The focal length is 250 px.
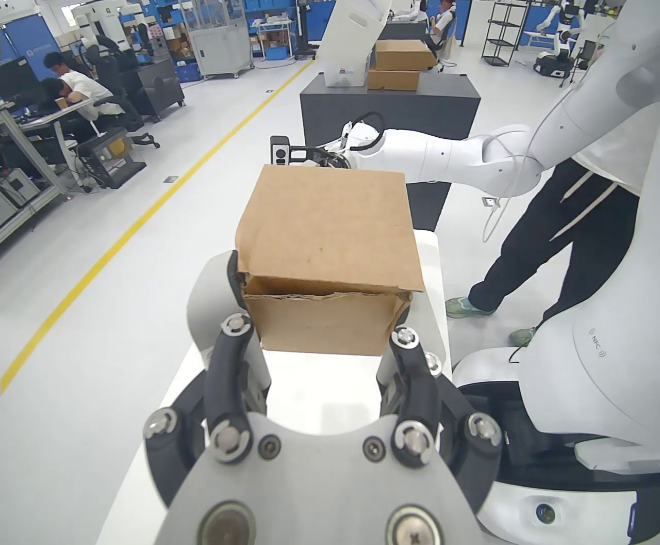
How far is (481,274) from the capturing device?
58.85 inches

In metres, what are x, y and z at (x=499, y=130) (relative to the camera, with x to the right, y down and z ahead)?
(0.345, -0.281, 0.456)

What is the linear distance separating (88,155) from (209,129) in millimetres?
1488

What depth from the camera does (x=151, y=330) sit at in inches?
54.67

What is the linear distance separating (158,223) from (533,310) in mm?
2692

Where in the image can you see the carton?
[331, 233]

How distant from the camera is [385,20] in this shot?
91.5 centimetres

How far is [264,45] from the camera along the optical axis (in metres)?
5.733

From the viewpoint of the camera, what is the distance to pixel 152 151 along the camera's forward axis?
9.558 ft

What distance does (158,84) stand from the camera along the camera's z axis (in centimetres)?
340.0

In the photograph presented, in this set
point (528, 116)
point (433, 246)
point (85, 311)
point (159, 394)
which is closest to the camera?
point (433, 246)

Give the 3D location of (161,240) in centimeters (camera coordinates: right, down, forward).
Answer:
(-123.8, -27.0, 185.8)

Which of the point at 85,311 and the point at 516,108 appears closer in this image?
the point at 85,311

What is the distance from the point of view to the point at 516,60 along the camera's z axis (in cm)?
488.6

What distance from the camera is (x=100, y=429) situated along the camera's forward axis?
1079 mm

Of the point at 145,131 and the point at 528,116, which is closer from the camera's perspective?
the point at 528,116

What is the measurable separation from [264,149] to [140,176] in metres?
1.355

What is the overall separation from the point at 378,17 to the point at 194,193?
1.953 meters
